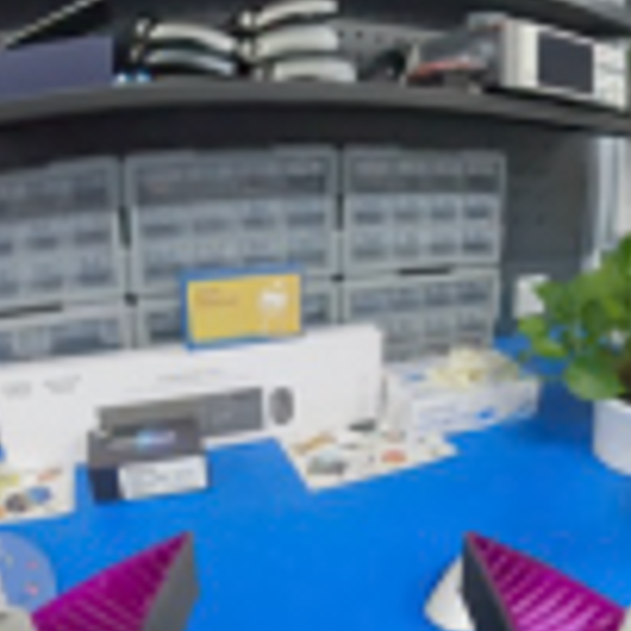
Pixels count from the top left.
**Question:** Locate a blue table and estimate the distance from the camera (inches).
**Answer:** x=309, y=571, 19 in

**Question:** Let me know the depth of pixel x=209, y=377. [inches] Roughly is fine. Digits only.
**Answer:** 27

